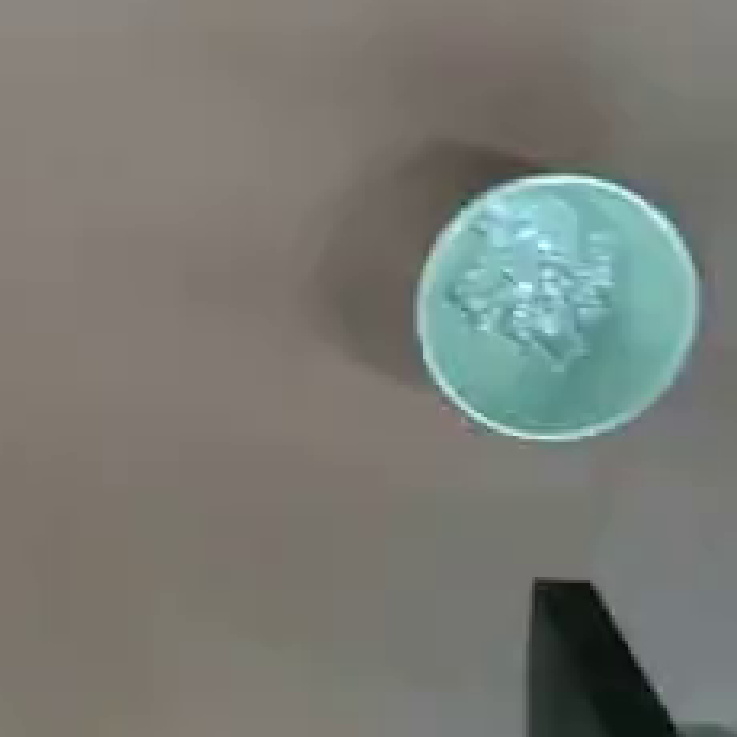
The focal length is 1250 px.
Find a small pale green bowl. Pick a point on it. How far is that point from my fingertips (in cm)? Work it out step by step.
Where the fingertips would meet: pixel (170, 600), depth: about 15.6 cm
Small pale green bowl: pixel (504, 386), depth: about 57.1 cm
Forward = object depth - fingertip depth = 57.1 - 15.6 = 41.5 cm
Right of the fingertips: about 13.2 cm
Down from the fingertips: about 3.6 cm
Straight-line distance = sqrt(forward^2 + right^2 + down^2) = sqrt(41.5^2 + 13.2^2 + 3.6^2) = 43.7 cm
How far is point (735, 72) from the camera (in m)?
0.569
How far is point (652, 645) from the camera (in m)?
0.635
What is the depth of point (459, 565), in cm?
62.7
